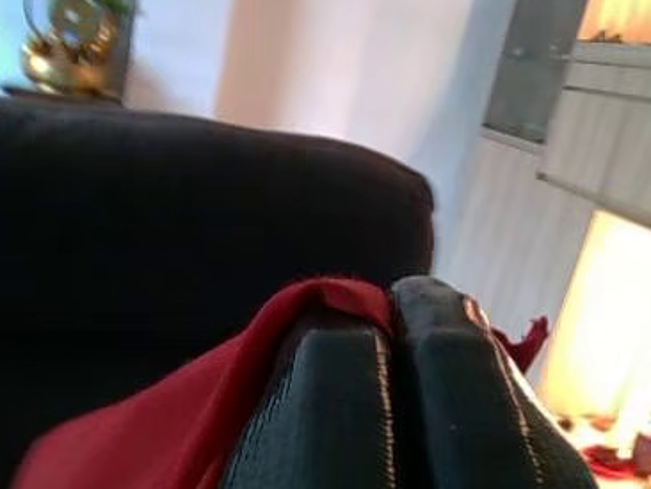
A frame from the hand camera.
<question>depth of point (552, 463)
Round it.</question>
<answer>Its depth is about 0.06 m.</answer>
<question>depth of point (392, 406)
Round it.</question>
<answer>Its depth is about 0.07 m.</answer>
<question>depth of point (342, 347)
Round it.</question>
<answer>Its depth is about 0.07 m.</answer>
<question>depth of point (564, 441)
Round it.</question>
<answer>Its depth is about 0.07 m.</answer>
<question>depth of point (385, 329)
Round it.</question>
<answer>Its depth is about 0.08 m.</answer>
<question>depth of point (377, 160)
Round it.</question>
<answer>Its depth is about 0.73 m.</answer>
